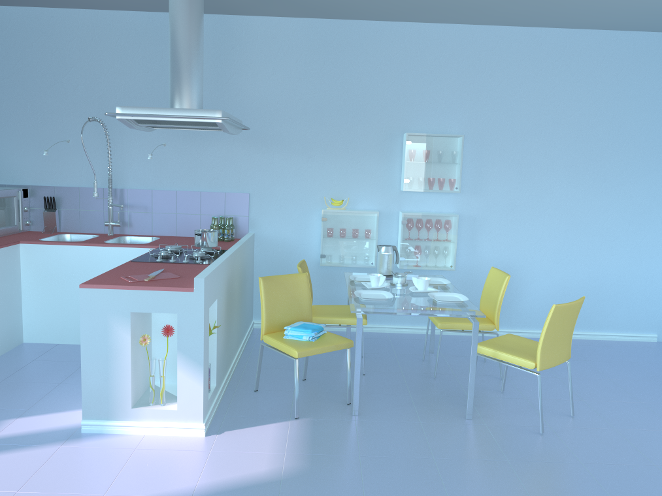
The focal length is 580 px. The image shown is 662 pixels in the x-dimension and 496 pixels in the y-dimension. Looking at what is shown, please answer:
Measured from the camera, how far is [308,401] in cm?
337

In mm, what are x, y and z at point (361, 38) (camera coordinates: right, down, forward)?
(240, -1639, 4535)

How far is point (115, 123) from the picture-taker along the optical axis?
15.1 ft

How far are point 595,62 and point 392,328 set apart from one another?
2.67m

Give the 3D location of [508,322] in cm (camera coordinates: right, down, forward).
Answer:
(149, 63, 486)

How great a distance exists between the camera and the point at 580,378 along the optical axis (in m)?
3.92

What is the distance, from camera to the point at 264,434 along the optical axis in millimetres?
2935

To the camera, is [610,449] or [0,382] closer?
[610,449]

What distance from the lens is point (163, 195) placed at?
4.68 meters

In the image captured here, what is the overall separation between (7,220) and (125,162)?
97cm

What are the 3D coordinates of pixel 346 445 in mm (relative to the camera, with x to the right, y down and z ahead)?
(77, 972, 2850)

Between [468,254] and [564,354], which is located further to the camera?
[468,254]

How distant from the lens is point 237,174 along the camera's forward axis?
15.3 ft

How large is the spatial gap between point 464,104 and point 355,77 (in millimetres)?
892

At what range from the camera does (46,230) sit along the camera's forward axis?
15.3 ft

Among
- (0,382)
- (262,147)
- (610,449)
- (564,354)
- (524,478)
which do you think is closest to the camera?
(524,478)

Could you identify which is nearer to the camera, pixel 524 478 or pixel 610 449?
pixel 524 478

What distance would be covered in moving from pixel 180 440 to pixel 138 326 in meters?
0.60

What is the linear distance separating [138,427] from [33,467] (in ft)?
1.62

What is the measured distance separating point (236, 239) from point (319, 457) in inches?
90.6

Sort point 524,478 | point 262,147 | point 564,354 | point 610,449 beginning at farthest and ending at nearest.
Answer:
point 262,147
point 564,354
point 610,449
point 524,478

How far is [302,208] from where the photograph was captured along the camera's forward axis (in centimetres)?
471

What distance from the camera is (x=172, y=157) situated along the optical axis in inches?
183
